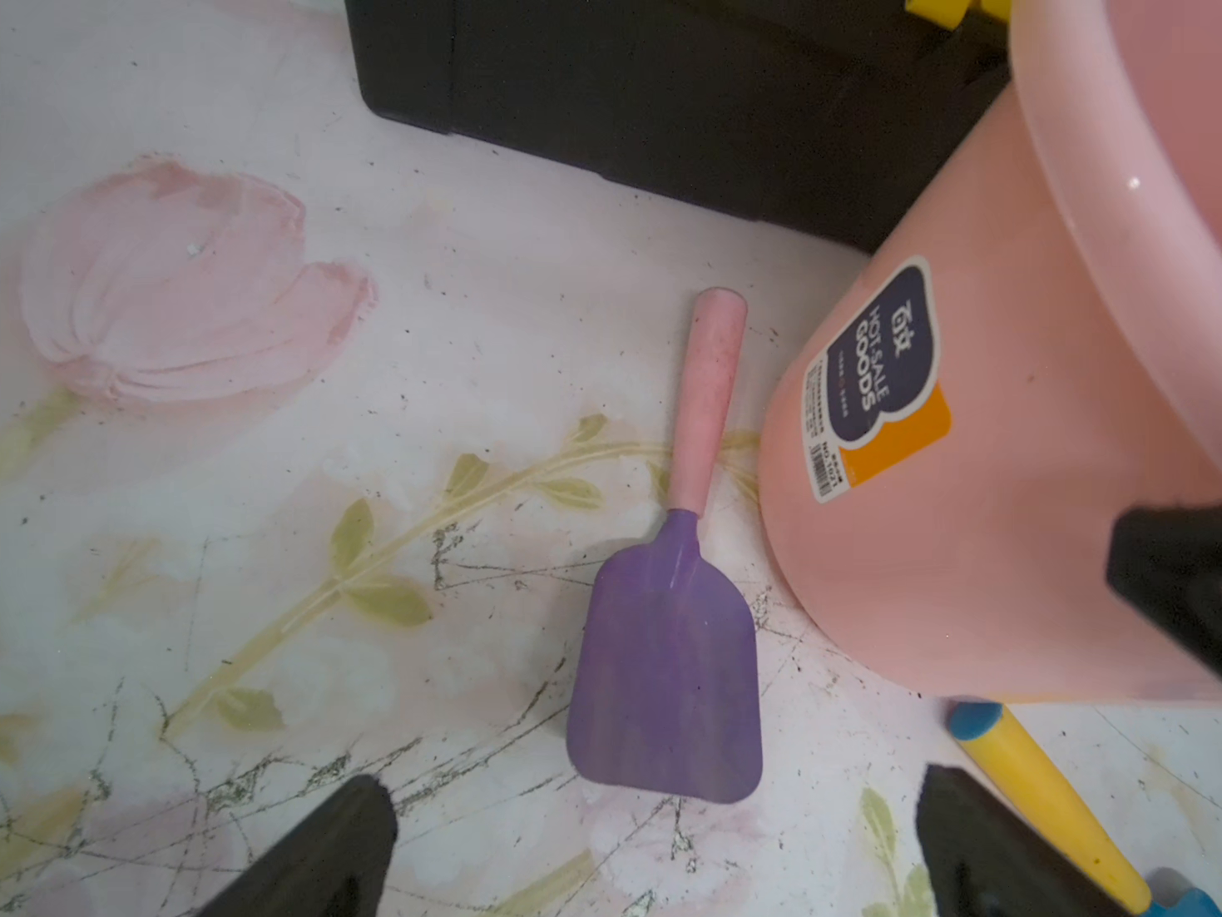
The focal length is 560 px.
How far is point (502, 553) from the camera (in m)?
0.220
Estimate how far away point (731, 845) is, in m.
0.210
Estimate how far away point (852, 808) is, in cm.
23.0
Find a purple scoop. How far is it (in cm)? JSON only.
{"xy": [663, 722], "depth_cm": 20.4}
